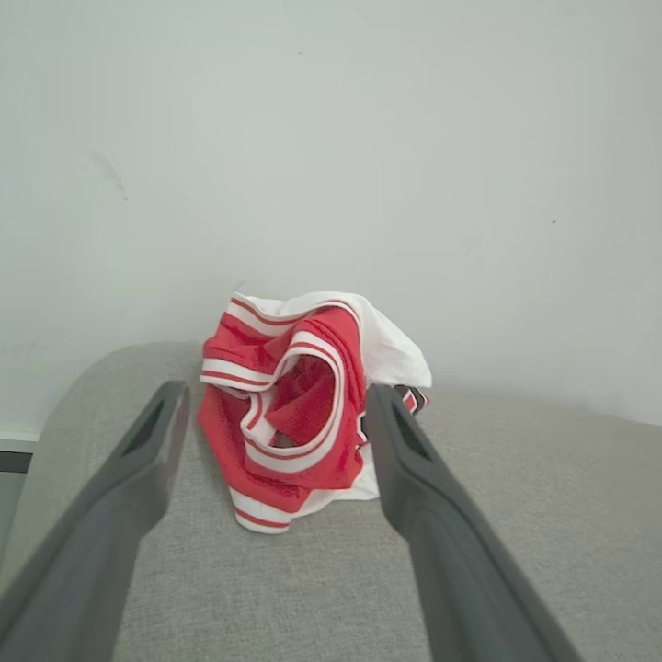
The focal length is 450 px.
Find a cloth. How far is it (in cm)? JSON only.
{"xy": [297, 352], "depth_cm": 23.1}
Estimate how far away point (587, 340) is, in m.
0.70
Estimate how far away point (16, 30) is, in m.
0.35
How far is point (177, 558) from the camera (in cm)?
23.1
